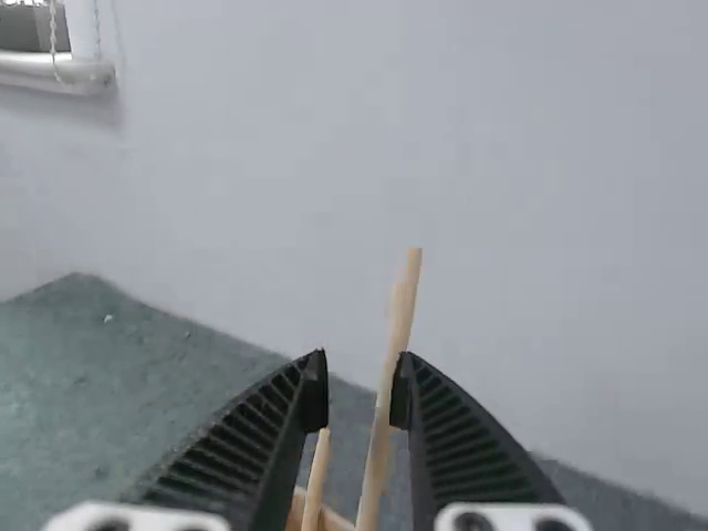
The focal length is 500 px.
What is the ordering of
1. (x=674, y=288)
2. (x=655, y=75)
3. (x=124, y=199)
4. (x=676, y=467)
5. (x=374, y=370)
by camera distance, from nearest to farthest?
(x=655, y=75)
(x=674, y=288)
(x=676, y=467)
(x=374, y=370)
(x=124, y=199)

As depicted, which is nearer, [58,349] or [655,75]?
[655,75]

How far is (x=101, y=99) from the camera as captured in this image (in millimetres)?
498

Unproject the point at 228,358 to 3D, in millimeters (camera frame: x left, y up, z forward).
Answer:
(135, -92, 497)

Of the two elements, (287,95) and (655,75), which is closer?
(655,75)

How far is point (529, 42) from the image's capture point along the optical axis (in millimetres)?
314

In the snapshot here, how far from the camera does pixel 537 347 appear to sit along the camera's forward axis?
390 millimetres

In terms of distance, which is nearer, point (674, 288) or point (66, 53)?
point (674, 288)

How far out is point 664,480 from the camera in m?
0.379

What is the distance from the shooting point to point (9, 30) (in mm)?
527

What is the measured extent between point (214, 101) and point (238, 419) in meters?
0.398

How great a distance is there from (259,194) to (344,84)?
5.23 inches

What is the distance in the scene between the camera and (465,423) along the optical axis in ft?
0.318

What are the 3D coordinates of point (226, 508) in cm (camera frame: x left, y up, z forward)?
(2.1, -3.7, 7.6)

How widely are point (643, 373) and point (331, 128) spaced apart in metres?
0.294

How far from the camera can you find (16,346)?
49.1 centimetres

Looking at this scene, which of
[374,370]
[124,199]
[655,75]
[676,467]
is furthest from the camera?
[124,199]

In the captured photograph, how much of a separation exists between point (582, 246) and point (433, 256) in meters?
0.111

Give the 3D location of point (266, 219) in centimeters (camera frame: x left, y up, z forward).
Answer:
(9.2, 4.3, 46.5)

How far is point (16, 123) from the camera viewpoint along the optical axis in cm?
57.8

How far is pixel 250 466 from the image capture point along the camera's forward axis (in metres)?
0.085

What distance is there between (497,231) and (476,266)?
34mm

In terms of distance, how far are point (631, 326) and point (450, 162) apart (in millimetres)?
171
